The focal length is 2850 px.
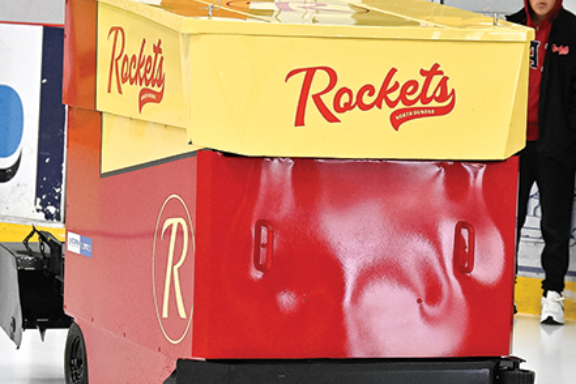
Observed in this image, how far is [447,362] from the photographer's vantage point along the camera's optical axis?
7.38m

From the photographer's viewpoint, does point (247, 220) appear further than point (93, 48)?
No

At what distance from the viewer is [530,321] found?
44.2 ft

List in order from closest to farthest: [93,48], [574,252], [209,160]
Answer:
1. [209,160]
2. [93,48]
3. [574,252]

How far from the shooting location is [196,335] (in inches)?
279

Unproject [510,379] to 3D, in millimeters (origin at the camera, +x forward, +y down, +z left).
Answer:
(7346, 483, -572)

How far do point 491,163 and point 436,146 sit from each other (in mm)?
252

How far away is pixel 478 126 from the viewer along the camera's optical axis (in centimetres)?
727

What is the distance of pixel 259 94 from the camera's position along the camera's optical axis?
6.99m

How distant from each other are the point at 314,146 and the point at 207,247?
1.20ft

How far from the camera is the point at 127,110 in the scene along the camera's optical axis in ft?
26.2

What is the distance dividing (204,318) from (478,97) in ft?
2.96

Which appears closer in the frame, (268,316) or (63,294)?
(268,316)

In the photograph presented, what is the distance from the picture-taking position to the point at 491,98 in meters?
7.27

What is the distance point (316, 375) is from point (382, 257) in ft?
1.25

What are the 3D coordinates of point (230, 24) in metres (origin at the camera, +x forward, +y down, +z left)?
(6.96, -0.41, 0.14)

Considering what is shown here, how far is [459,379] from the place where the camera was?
7.33 meters

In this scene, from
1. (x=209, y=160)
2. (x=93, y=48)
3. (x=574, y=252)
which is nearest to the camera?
(x=209, y=160)

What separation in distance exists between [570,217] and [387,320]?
634 centimetres

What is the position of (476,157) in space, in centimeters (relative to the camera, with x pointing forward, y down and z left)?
(730, -9, -48)

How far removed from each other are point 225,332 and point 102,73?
149cm

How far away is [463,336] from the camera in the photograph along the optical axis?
7437 millimetres

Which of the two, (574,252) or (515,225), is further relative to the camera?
(574,252)
